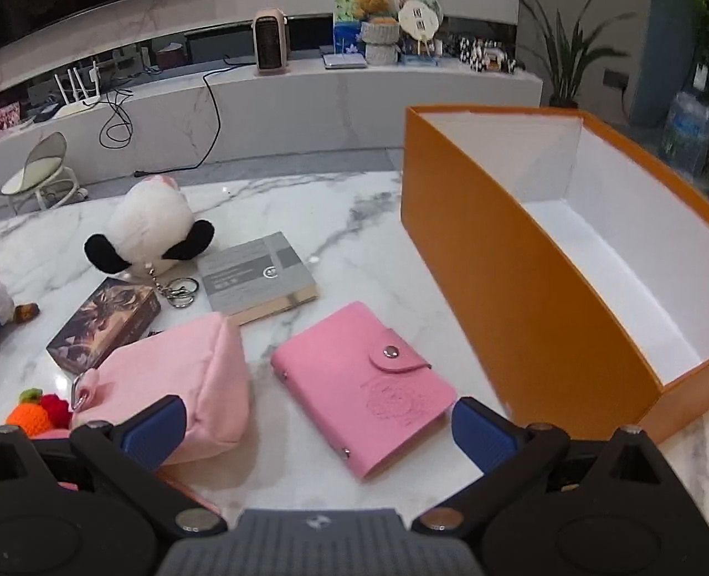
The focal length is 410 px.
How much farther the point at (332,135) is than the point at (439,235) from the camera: 1.096 m.
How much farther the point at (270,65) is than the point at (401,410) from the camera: 0.991 m.
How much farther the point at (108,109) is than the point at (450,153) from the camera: 0.922 m.
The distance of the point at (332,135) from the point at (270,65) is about 0.339 m.
